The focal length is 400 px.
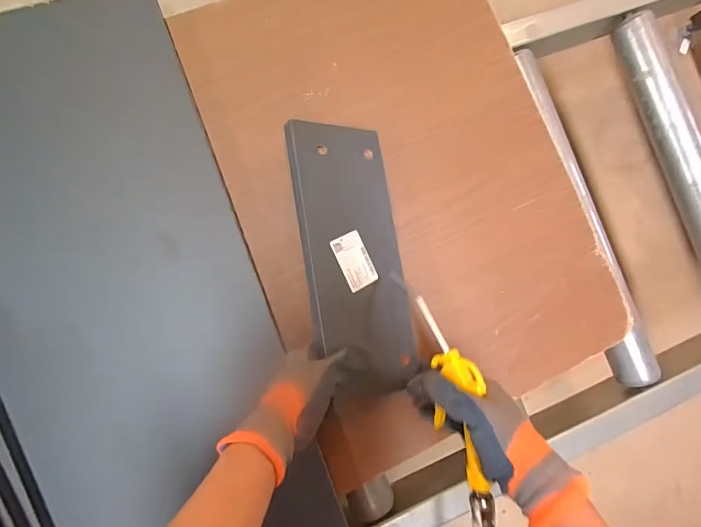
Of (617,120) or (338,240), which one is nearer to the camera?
(338,240)

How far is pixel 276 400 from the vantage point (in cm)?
34.3

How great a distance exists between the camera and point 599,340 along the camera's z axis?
1.758ft

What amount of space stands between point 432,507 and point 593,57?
3.011 feet

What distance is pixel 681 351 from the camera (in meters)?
0.691

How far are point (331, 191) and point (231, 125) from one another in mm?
164

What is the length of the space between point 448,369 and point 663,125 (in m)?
0.541

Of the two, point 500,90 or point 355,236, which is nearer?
point 355,236

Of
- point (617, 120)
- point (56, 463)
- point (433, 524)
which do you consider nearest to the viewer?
point (56, 463)

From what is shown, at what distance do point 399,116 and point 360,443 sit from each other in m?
0.416

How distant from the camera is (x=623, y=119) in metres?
0.866

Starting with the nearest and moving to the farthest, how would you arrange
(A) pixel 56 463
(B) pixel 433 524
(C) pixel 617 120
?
(A) pixel 56 463 < (B) pixel 433 524 < (C) pixel 617 120

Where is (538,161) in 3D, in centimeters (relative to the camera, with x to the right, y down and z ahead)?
(25.0, -13.5, 52.9)

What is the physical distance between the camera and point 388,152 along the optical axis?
1.702ft

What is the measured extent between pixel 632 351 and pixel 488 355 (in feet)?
0.759

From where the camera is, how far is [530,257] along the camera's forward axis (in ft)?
1.727

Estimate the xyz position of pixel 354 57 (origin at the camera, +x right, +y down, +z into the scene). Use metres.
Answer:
(0.005, -0.264, 0.511)

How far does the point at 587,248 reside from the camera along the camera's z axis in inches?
21.09

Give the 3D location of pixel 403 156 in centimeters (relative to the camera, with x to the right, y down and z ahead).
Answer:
(6.8, -14.0, 51.9)

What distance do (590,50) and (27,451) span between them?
1.145m

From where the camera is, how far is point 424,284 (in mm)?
525

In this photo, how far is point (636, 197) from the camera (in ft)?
2.936

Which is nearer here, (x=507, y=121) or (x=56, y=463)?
(x=56, y=463)
